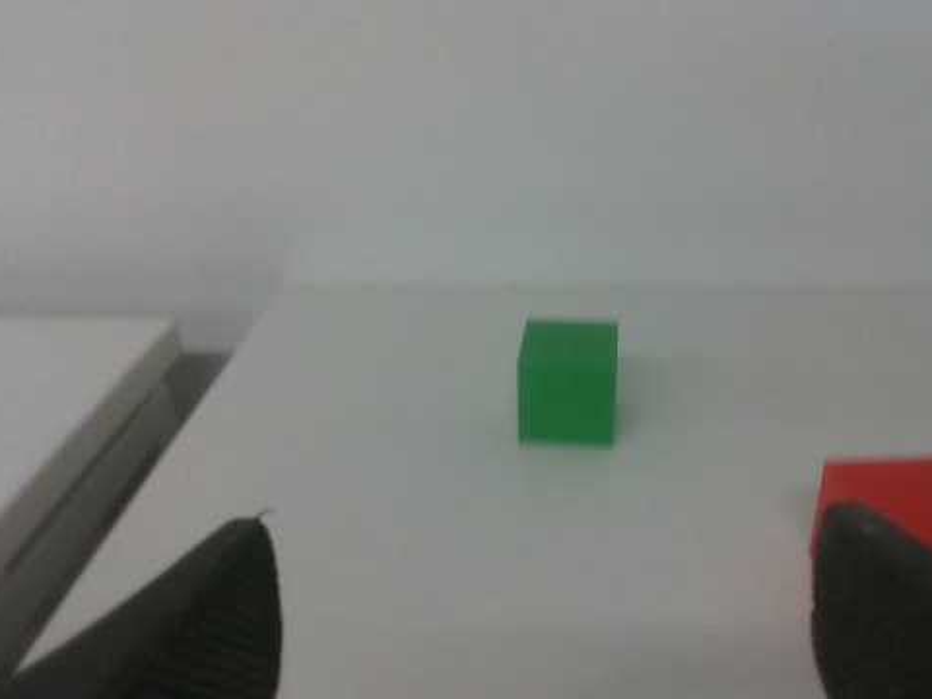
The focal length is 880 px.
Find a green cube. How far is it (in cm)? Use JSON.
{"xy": [565, 362], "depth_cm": 45.5}
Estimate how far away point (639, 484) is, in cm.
44.5
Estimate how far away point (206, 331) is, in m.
0.696
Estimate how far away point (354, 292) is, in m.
0.664
